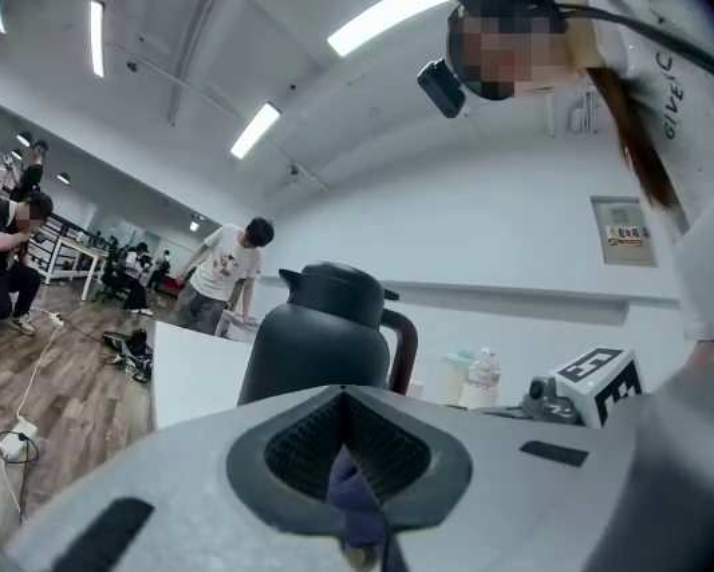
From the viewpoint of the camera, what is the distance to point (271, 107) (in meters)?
1.656

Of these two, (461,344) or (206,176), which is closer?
(461,344)

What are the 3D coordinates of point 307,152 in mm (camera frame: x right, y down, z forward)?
(-747, -2107, 2785)

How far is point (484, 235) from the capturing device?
1.522m

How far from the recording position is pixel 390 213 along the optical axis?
7.244ft

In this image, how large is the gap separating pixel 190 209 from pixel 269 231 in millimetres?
3173

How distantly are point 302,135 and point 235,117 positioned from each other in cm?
99.1

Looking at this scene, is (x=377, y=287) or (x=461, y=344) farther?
(x=461, y=344)

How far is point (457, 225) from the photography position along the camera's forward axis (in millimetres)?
1692

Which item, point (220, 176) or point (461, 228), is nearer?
point (461, 228)

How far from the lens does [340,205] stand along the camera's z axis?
281.9 cm

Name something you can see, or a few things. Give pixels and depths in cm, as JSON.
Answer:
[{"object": "kettle", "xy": [312, 336], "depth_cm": 14.7}]

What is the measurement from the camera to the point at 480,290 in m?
1.459

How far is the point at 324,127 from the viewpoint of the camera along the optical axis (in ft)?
7.697

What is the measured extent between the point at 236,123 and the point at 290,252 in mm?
2393

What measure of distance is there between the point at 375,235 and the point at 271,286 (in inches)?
88.45

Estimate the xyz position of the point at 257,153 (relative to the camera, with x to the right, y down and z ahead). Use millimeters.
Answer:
(-1730, -2389, 3001)

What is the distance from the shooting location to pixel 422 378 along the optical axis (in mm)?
1540
